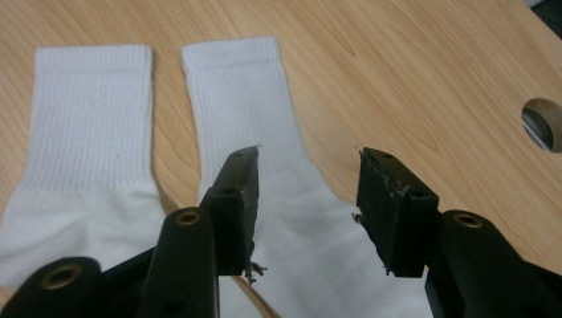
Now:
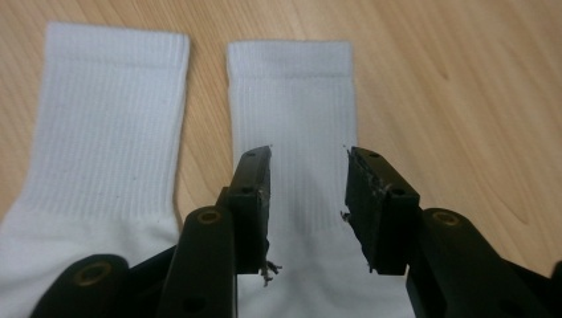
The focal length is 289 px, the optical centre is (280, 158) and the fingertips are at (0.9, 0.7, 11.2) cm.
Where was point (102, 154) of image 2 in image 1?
[88, 140]
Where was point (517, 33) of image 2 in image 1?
[399, 19]
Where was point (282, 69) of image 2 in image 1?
[226, 60]
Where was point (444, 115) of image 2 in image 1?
[358, 81]
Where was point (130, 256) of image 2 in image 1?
[118, 215]
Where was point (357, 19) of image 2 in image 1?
[278, 21]
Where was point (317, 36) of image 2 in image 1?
[248, 35]
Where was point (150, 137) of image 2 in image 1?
[127, 123]
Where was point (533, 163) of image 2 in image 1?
[432, 107]
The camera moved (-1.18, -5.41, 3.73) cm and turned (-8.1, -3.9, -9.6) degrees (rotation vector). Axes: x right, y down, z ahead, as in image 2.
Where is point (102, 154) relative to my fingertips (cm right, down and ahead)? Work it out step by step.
Same point in image 1: (88, 140)
Lens distortion: small
With the camera's turn undone = (88, 140) rotated by (8.1, 3.9, 9.6) degrees = (119, 70)
Disparity in y = 70 − 154 = -84 px
Pixels from centre = 70 − 158 = -88 px
Depth = (focal length × move down − pixels from centre × move ahead) ÷ disparity = (289 × (-5.41) − (-88) × 3.73) ÷ (-84) = (-1563.49 − (-328.24)) ÷ (-84) = -1235.25 ÷ (-84) = 14.7 cm
Right of the camera = (x − centre x) × depth ÷ focal length = (102 − 280) × 14.7 ÷ 289 = -9.1 cm
Down from the camera = (y − centre y) × depth ÷ focal length = (154 − 158) × 14.7 ÷ 289 = -0.2 cm
From the fingertips = (right, down, depth) − fingertips = (-9.1, -0.2, 14.7) − (0.9, 0.7, 11.2) = (-10.0, -0.9, 3.5) cm
Between the fingers? no
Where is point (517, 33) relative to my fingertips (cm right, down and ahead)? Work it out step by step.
Same point in image 1: (399, 19)
Lens distortion: small
With the camera's turn undone = (399, 19) rotated by (8.1, 3.9, 9.6) degrees = (462, -14)
Disparity in x = 462 − 517 = -55 px
Pixels from centre = 462 − 280 = 182 px
Depth = (focal length × move right − pixels from centre × move ahead) ÷ disparity = (289 × (-1.18) − 182 × 3.73) ÷ (-55) = (-341.02 − 678.86) ÷ (-55) = -1019.88 ÷ (-55) = 18.5 cm
Right of the camera ≈ 15.3 cm
Down from the camera ≈ -8.1 cm
From the fingertips = (right, down, depth) − fingertips = (15.3, -8.1, 18.5) − (0.9, 0.7, 11.2) = (14.4, -8.8, 7.3) cm
Between the fingers? no
